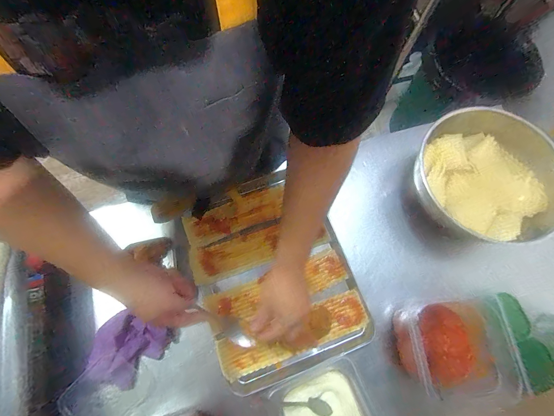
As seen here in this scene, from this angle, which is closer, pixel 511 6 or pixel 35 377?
pixel 35 377

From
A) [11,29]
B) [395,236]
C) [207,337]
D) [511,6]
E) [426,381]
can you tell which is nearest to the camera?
[11,29]

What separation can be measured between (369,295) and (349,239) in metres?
0.13

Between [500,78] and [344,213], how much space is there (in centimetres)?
112.2

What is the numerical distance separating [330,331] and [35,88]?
56.6cm

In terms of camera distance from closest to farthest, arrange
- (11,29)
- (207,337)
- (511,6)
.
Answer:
1. (11,29)
2. (207,337)
3. (511,6)

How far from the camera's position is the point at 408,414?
0.45 metres

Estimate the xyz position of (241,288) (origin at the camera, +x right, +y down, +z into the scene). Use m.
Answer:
(-0.076, 0.173, 0.584)

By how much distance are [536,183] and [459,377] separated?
45.0 centimetres

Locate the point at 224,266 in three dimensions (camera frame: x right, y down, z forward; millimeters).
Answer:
(-114, 129, 598)

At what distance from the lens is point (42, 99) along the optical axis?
0.696 feet

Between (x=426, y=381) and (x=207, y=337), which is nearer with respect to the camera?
(x=426, y=381)

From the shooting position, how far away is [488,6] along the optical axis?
1.16 m

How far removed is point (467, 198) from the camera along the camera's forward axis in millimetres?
599

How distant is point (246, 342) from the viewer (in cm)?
48.2

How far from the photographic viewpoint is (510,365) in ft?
1.42

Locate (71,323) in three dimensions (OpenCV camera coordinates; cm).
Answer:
(-42.4, 23.7, 56.0)

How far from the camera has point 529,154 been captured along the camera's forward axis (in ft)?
1.97

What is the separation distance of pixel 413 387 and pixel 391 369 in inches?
1.65

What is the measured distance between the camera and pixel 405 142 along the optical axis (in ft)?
2.07

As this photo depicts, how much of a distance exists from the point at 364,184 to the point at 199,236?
0.41 m

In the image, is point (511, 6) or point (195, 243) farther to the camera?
point (511, 6)

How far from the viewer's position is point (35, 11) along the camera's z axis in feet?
0.61
